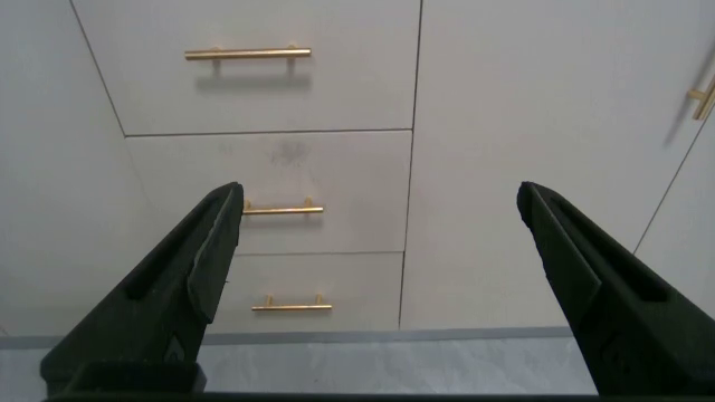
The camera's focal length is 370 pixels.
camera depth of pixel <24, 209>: 58 centimeters.
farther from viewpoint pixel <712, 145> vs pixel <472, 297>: Pixel <472, 297>.
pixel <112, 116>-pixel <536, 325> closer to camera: Pixel <112, 116>.
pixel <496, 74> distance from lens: 46 centimeters.
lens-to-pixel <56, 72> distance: 45 centimeters.
